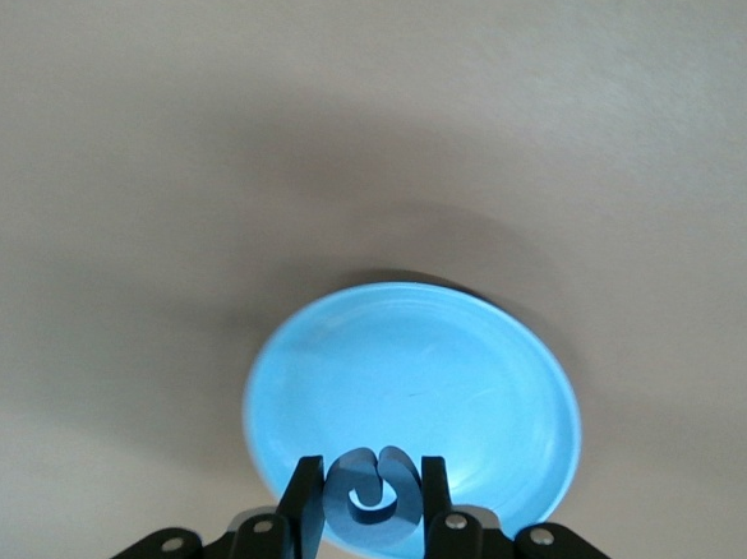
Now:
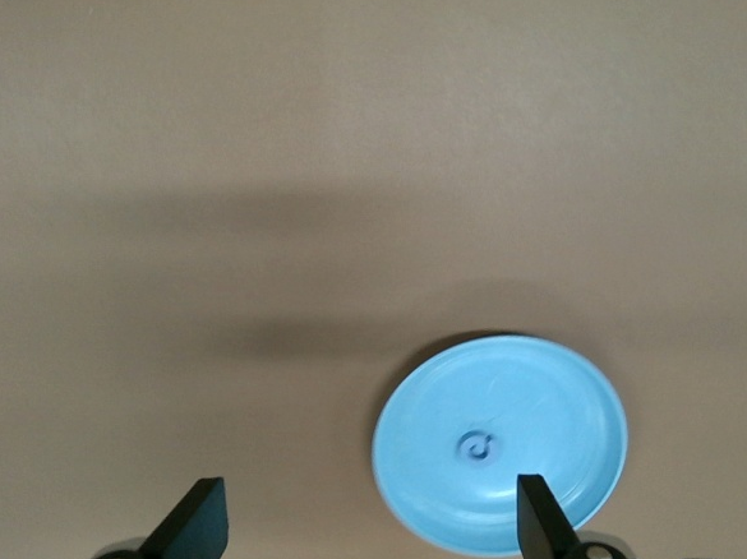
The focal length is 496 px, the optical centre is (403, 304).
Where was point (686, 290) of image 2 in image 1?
[723, 316]
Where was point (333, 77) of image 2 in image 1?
out of view
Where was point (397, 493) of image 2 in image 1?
[271, 441]
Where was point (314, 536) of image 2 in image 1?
[169, 455]
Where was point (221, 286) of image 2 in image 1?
[123, 104]
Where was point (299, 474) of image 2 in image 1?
[167, 377]
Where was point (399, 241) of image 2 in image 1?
[366, 119]
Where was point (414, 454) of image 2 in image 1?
[306, 402]
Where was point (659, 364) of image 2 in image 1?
[650, 399]
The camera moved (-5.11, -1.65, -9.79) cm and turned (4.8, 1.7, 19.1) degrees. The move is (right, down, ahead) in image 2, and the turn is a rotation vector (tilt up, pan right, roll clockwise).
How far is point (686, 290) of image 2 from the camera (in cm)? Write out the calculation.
Same point in image 1: (723, 316)
Lens distortion: small
With the camera's turn undone = (723, 316) rotated by (-4.8, -1.7, -19.1) degrees = (695, 255)
Parallax in y = 255 - 290 = -35 px
Pixels from centre = 255 - 304 = -49 px
Depth = (focal length * move down - pixels from centre * move ahead) / parallax = (496 * (-1.65) - (-49) * (-9.79)) / (-35) = (-818.4 - 479.71) / (-35) = -1298.11 / (-35) = 37.1 cm
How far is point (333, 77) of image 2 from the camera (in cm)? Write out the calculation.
Same point in image 1: out of view, so can't triangulate
Estimated depth ≈ 33.0 cm
